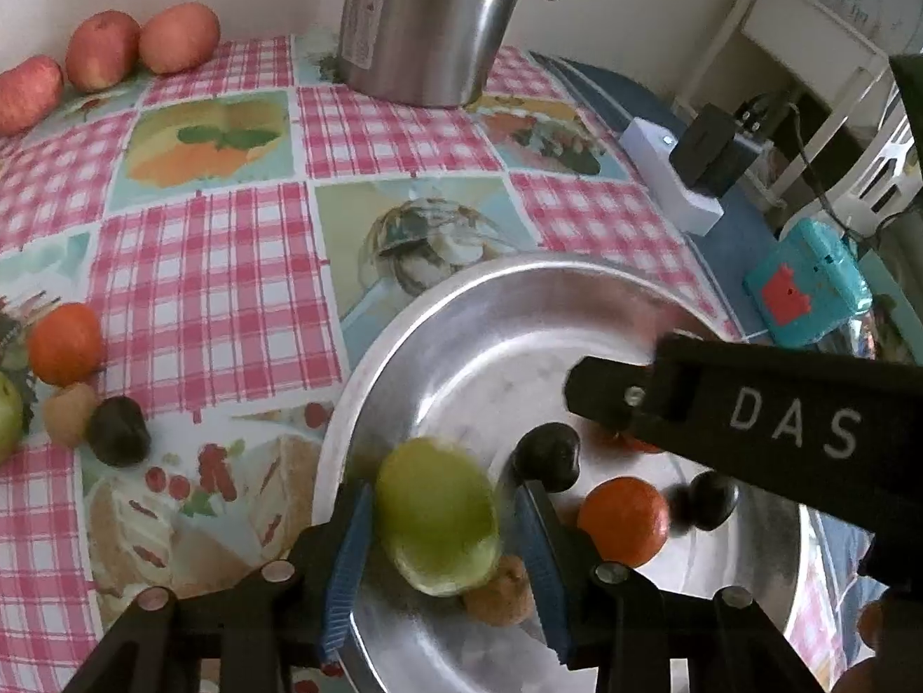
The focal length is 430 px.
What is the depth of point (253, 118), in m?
0.229
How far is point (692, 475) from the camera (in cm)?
19.1
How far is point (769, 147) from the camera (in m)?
0.395
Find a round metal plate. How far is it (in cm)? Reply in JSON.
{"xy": [473, 362], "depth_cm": 18.3}
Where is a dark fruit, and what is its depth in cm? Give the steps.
Position in the image: (547, 457)
Endpoints: (511, 456), (578, 458)
Size in pixels = √((578 − 511)² + (458 − 456)²) = 67 px
True size ≈ 2.7 cm
Depth = focal length × true size / size in pixels = 430 × 2.7 / 67 = 17.3 cm
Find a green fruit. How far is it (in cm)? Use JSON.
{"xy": [434, 501], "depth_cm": 10.3}
